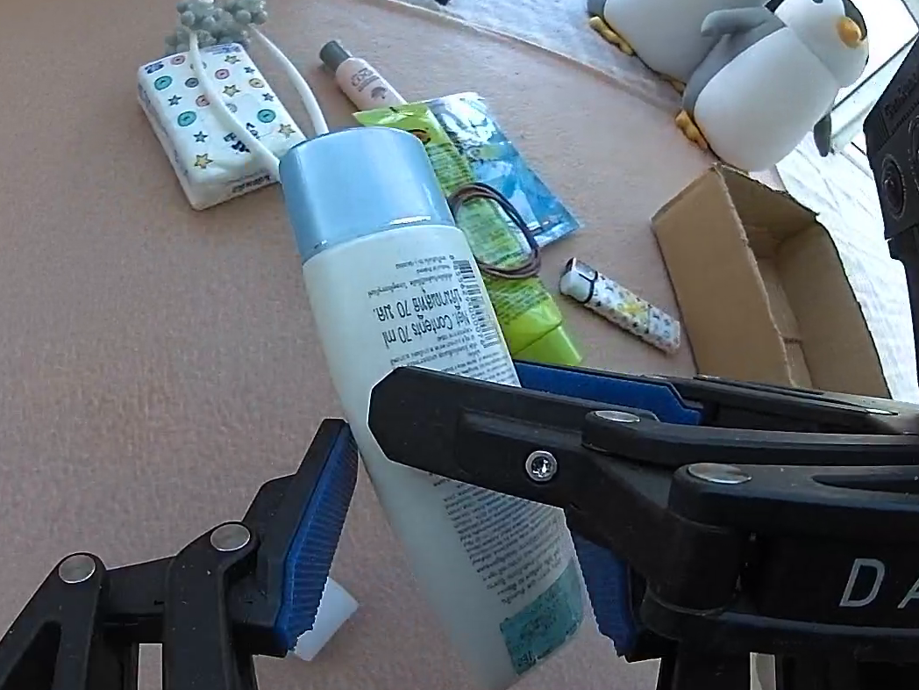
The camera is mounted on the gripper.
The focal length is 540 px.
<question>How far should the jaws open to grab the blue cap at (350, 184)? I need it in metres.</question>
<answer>0.036</answer>
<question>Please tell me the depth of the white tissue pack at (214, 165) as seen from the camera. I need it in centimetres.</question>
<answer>19.3</answer>
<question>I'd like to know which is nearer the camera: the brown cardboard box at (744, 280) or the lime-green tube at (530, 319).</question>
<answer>lime-green tube</answer>
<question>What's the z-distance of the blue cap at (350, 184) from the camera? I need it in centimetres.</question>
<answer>11.8</answer>
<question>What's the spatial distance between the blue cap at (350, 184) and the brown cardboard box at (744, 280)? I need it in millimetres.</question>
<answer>241</answer>
